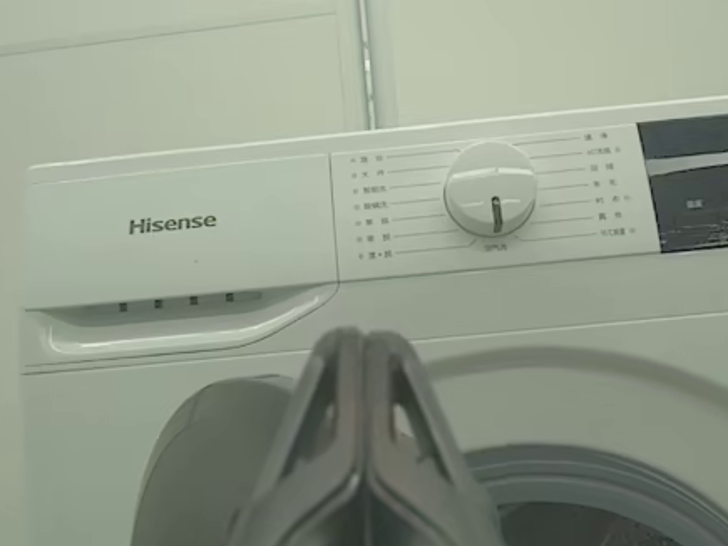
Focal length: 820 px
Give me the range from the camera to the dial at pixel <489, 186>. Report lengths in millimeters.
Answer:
430
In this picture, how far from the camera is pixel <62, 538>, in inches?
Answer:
16.9
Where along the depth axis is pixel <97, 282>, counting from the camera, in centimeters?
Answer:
43.6
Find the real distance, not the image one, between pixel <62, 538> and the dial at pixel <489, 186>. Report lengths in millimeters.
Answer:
291
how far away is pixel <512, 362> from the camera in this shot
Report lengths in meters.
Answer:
0.442
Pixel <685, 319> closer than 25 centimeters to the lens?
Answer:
No
